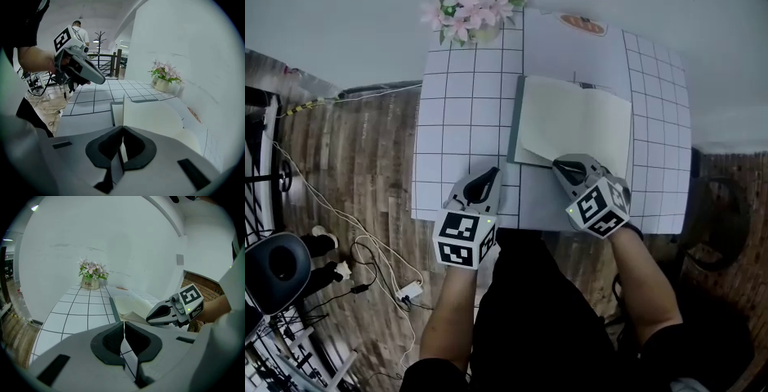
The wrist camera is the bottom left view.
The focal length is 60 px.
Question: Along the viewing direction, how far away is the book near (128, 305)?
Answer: 31.9 centimetres

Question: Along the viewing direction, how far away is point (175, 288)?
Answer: 100.9 centimetres

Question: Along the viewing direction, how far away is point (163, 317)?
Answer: 16.3 centimetres

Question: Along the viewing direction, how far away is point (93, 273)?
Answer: 30.8 centimetres

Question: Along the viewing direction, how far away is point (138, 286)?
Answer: 70.7 centimetres

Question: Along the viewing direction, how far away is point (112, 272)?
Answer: 52.3 centimetres

